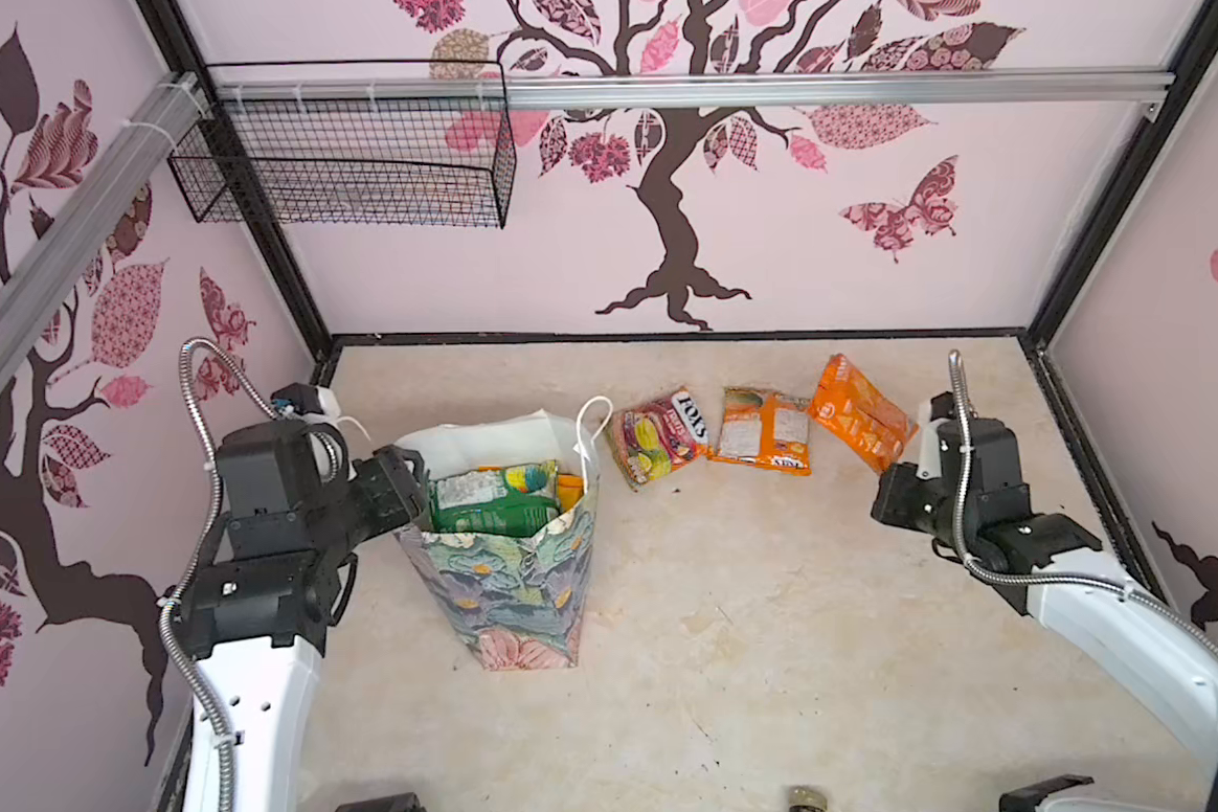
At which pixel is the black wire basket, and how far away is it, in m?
(316, 139), 0.961 m
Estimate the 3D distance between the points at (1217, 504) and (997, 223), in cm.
51.3
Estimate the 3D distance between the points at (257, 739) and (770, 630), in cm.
62.0
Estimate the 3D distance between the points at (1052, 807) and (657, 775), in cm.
38.2
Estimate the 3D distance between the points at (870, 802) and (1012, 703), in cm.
20.8
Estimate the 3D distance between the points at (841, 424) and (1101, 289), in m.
0.588
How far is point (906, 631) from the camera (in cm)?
91.8
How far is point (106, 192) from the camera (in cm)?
74.1
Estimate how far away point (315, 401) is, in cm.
65.0
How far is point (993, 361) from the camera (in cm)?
121.2
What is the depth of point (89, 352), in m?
0.760
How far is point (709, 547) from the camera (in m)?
1.007
